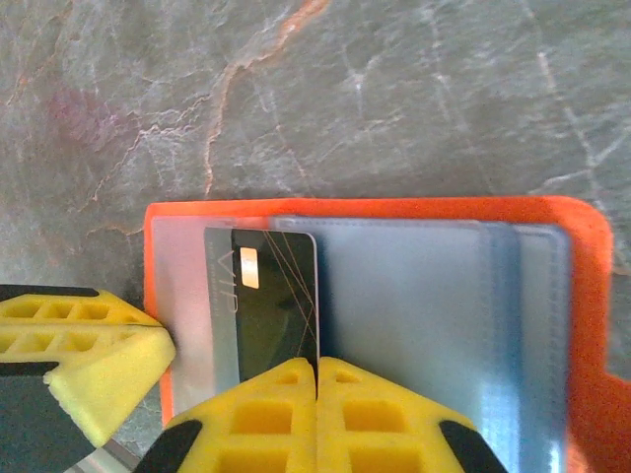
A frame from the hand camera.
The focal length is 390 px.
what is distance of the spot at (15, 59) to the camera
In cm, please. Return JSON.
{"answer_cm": 21.5}
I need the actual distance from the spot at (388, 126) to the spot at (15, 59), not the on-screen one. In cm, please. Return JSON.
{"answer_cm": 23.5}
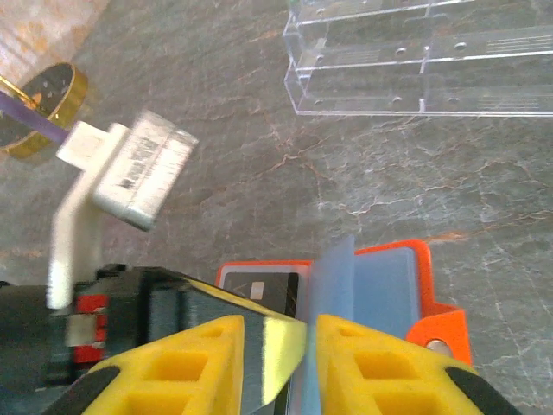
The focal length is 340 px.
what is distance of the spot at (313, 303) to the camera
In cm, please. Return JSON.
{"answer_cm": 19.0}
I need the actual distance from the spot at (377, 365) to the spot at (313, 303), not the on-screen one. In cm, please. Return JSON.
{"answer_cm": 11.9}
